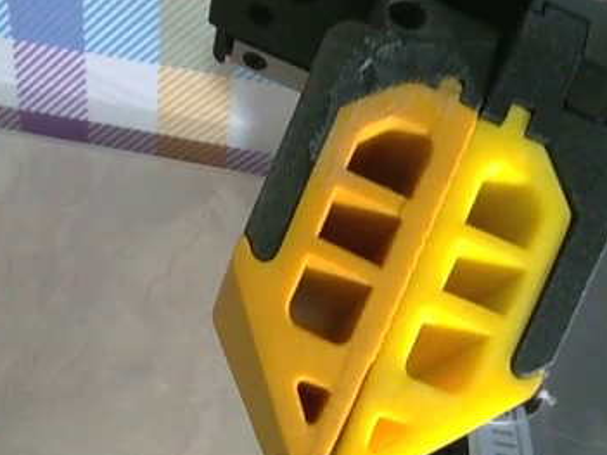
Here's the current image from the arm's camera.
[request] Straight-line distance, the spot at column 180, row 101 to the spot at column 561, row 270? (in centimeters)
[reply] approx 75.0 cm
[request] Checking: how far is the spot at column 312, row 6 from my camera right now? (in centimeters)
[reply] Close to 12.3 cm.
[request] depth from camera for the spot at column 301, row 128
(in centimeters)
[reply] Maybe 9.8 cm.
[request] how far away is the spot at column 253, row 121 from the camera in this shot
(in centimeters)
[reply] Depth: 81.6 cm.
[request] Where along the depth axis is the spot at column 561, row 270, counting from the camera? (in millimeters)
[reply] About 100 mm from the camera.
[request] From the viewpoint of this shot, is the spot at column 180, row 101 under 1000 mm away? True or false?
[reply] true
